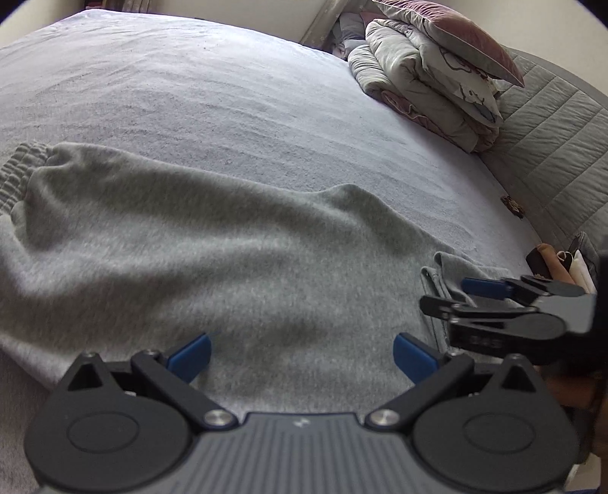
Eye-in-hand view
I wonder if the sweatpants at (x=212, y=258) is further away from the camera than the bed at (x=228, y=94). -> No
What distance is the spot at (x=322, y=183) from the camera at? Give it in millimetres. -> I'd say 318 mm.
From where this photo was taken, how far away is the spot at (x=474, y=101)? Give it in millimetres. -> 661 mm.
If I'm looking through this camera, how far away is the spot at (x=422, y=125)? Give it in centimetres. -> Close to 79.0 cm.
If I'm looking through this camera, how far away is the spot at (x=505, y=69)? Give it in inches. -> Somewhere near 21.6 in.
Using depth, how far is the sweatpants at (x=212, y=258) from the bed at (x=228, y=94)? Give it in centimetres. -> 34.5 cm
